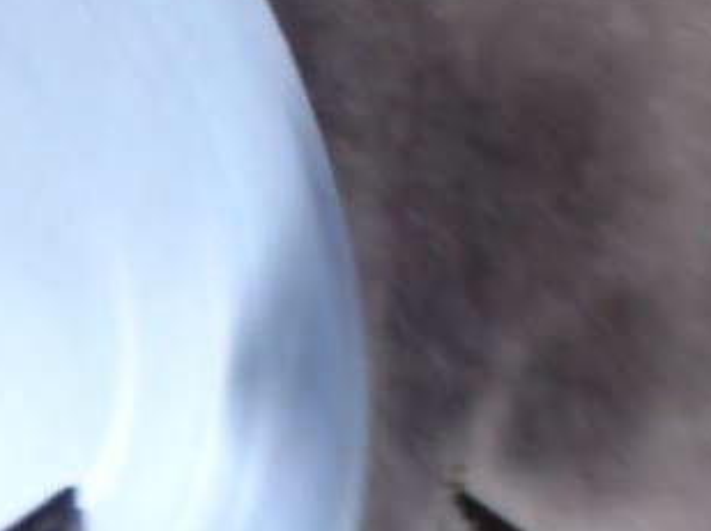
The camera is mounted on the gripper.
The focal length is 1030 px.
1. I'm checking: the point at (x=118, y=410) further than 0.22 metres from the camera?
no
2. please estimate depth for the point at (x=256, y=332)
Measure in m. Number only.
0.152
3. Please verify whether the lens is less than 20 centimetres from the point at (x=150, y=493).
yes
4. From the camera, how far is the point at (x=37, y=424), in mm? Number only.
164
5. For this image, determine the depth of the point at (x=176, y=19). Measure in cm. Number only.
14.8
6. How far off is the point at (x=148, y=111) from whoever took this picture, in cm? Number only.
15.2
